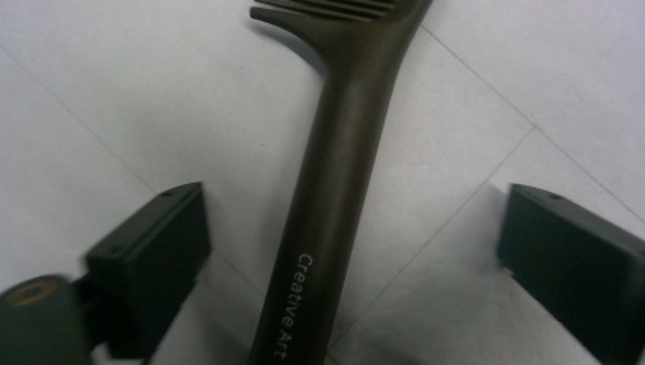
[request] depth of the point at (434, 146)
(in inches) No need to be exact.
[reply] Depth: 4 in.
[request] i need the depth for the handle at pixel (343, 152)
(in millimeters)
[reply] Around 84 mm.
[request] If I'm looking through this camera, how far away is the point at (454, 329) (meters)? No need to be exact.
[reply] It's 0.10 m away.
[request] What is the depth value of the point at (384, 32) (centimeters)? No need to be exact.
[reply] Maybe 9 cm.
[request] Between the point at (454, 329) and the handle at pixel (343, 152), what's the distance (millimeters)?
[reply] The distance is about 63 mm.
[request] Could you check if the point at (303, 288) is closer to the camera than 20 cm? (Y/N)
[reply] Y
